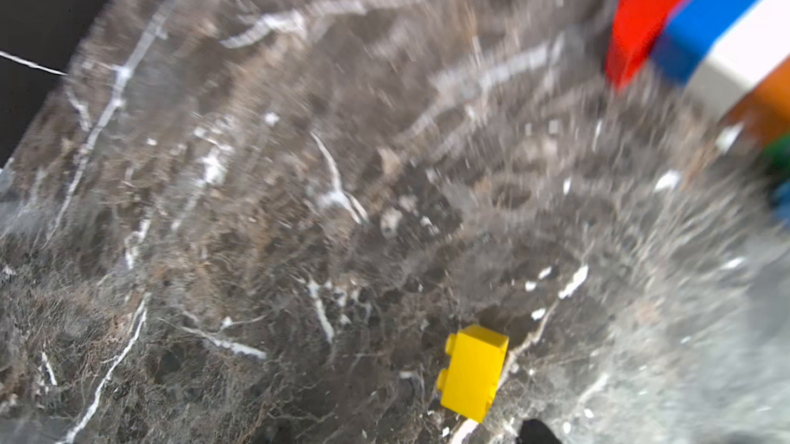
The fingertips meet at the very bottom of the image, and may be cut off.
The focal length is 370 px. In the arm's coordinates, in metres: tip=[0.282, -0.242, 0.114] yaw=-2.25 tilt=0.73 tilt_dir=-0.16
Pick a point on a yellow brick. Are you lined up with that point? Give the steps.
Yellow brick: pixel (472, 373)
Going straight down, the gripper lands at: (465, 374)
Gap right in the picture ≈ 0.003 m
Gap up in the picture ≈ 0.000 m
Picture right, in the arm's axes = (cos(yaw), sin(yaw)) = (cos(-2.25), sin(-2.25)) = (-0.628, -0.778)
Picture up, in the arm's axes = (-sin(yaw), cos(yaw)) = (0.778, -0.628)
Move = gap right · picture right + gap up · picture up = 0.003 · (-0.628, -0.778) + 0.000 · (0.778, -0.628) = (-0.002, -0.002) m
Target = tip + move = (0.282, -0.242) + (-0.002, -0.002) = (0.280, -0.244) m
Length of the move = √((-0.002)² + (-0.002)²) = 0.003 m
Lined up (within 0.02 m)? 0.003 < 0.02, so yes
